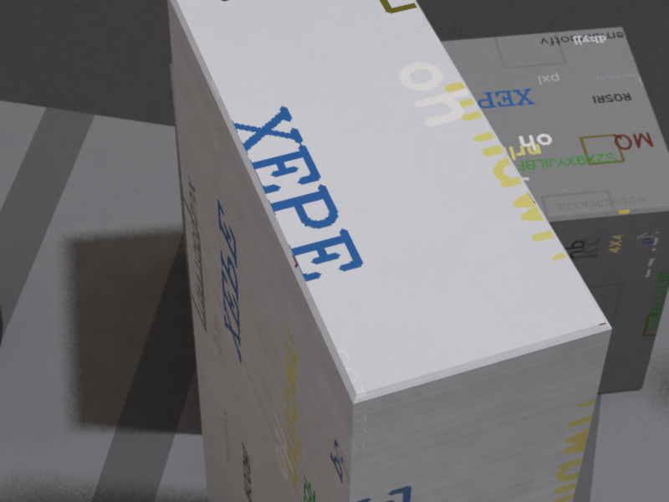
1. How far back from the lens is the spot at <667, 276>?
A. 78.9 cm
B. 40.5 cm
B
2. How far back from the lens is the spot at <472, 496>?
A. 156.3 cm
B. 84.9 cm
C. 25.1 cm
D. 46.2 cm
C
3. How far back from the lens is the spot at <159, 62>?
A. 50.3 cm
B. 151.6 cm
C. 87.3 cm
B
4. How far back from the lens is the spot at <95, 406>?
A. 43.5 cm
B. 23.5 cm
A
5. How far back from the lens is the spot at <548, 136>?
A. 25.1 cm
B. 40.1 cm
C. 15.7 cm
B
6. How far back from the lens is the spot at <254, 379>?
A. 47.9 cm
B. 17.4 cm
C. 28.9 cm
C
